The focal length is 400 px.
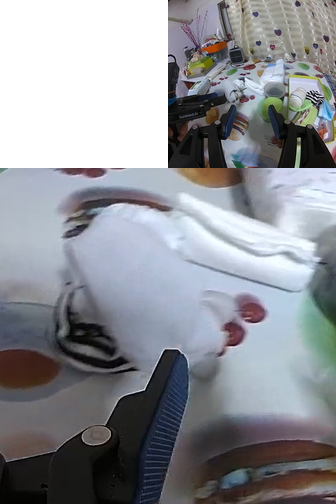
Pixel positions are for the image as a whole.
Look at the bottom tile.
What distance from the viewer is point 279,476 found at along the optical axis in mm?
194

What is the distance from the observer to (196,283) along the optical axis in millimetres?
182

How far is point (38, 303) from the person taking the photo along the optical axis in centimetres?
24.4

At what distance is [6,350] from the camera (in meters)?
0.22

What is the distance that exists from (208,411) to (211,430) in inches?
0.45

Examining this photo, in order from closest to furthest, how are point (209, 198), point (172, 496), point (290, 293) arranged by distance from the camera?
point (172, 496)
point (290, 293)
point (209, 198)

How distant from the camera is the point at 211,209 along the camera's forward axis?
0.24 meters

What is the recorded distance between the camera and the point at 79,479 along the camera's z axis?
75 mm

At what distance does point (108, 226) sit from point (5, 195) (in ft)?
0.58

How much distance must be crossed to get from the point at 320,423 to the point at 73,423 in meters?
0.14

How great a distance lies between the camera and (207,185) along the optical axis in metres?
0.34

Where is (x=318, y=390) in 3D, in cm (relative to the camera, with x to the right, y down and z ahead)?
(8.8, 3.5, 22.5)

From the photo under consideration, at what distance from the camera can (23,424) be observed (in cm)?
19.9

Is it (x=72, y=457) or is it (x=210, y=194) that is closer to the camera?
(x=72, y=457)

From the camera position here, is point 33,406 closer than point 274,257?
Yes

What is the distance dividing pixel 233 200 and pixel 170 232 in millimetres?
129

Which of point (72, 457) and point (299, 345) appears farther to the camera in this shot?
point (299, 345)

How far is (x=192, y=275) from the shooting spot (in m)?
0.18

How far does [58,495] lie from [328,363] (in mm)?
207

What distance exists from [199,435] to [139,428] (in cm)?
12.2

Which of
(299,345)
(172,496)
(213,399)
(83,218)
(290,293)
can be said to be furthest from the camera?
(83,218)

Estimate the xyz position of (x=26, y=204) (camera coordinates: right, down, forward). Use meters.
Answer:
(-0.121, -0.100, 0.298)

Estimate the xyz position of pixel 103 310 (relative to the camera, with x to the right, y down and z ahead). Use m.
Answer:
(-0.031, -0.011, 0.186)
